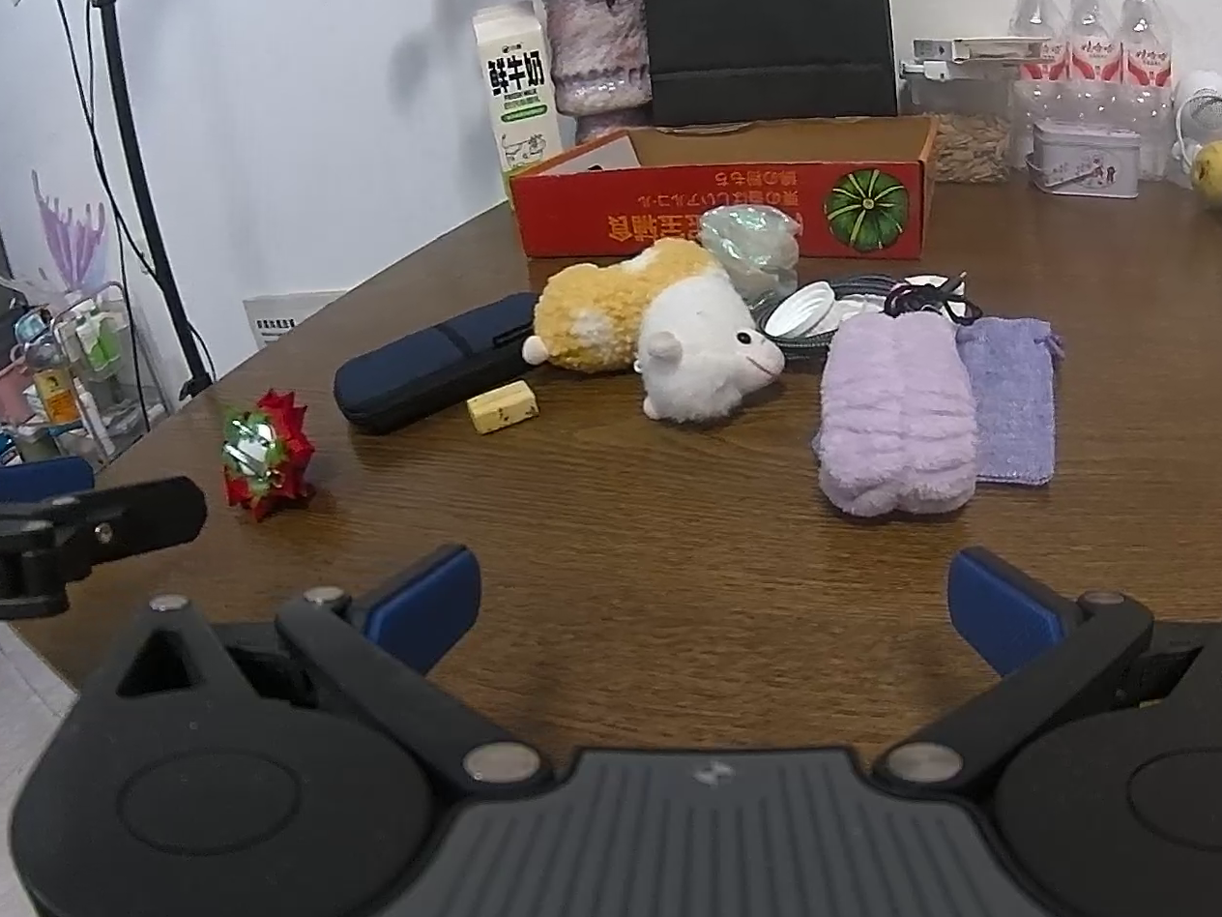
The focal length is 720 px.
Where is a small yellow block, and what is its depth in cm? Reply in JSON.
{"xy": [503, 408], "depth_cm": 33.3}
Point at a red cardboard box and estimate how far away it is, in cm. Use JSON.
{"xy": [634, 206], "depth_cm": 52.6}
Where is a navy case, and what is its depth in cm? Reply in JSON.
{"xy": [435, 363], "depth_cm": 35.5}
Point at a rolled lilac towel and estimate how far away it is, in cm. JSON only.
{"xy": [894, 426], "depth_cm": 22.9}
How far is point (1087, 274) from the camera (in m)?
0.435
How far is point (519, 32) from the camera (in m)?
0.681
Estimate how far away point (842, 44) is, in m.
0.634
